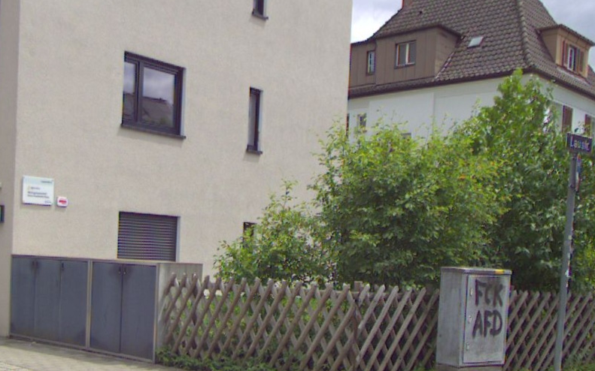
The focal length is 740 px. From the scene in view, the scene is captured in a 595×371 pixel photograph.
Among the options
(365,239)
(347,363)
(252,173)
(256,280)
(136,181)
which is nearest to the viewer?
(347,363)

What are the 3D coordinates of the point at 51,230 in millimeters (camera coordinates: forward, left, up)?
(11882, 4087, -693)

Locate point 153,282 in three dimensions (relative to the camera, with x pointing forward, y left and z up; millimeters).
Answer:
(9190, 1824, -1165)

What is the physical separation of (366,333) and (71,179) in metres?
6.40

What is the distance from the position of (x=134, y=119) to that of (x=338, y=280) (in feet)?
20.9

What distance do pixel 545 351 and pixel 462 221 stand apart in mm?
2345

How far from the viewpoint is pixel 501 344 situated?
10306 millimetres

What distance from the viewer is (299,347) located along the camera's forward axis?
8039 mm

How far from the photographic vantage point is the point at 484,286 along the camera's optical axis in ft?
26.6

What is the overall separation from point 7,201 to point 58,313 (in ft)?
7.18

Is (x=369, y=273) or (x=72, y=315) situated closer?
(x=369, y=273)

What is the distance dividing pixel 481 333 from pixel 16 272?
6893mm

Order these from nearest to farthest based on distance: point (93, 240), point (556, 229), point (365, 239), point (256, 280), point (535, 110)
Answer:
point (365, 239)
point (256, 280)
point (556, 229)
point (535, 110)
point (93, 240)

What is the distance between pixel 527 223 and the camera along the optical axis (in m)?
9.64

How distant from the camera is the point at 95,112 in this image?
12.8m

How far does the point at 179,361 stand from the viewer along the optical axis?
8.83 m

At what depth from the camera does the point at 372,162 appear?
28.4 ft

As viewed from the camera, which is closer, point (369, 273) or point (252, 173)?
point (369, 273)

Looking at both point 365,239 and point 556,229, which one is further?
point 556,229

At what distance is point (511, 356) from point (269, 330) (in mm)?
3114

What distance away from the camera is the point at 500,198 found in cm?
1028

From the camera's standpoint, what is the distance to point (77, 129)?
12.5 metres

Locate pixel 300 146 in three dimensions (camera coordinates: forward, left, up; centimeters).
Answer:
(1771, 0, 88)
